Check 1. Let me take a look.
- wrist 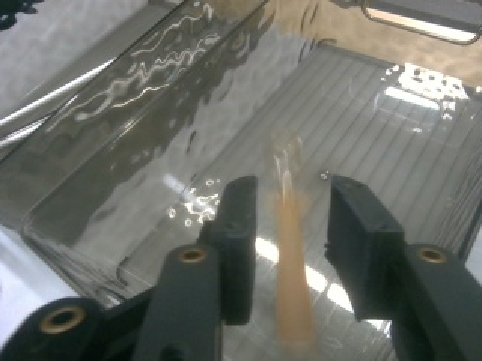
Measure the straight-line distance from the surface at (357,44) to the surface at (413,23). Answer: 0.047 meters
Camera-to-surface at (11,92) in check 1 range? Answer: 0.296 meters
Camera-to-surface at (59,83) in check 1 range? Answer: 0.310 meters
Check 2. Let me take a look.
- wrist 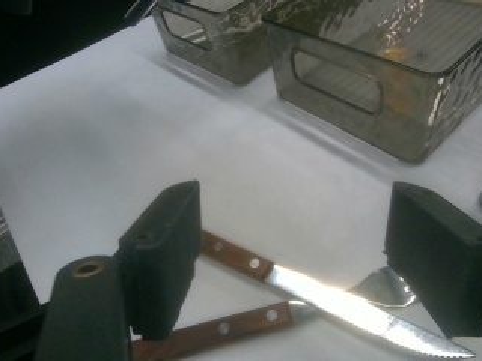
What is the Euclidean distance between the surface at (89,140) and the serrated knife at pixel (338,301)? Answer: 0.278 meters
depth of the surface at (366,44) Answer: 0.330 meters
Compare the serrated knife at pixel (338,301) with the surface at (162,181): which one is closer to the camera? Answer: the serrated knife at pixel (338,301)
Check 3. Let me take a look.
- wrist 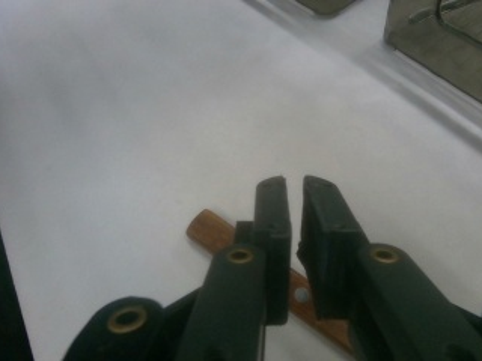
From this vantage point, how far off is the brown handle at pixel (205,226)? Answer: 0.153 meters
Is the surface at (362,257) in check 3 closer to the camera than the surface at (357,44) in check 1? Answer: yes
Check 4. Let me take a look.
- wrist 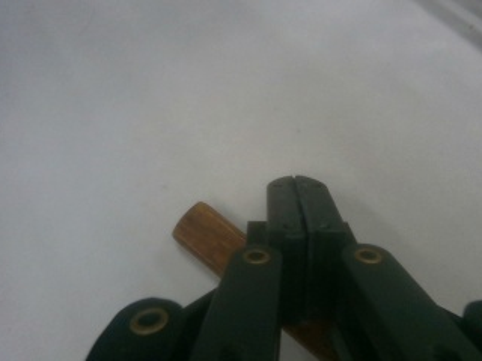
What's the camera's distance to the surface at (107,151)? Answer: 0.141 meters
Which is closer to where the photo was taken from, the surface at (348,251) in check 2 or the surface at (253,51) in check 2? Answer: the surface at (348,251) in check 2
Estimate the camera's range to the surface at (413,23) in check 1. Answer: 0.231 meters
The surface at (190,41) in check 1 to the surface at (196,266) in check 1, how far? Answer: 0.200 meters
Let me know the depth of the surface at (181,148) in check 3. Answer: 0.192 meters
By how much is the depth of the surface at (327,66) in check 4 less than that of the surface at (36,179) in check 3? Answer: 0.064 meters
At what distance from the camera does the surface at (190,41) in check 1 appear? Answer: 0.229 meters
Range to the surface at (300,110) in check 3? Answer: 0.190 meters
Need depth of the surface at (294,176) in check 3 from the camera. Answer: 0.168 meters
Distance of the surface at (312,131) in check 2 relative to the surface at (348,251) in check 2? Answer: 0.115 meters
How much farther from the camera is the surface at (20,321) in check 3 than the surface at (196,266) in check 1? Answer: 0.092 meters
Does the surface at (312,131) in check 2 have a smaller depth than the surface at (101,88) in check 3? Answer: no
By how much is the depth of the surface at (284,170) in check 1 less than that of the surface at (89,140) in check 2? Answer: 0.113 meters
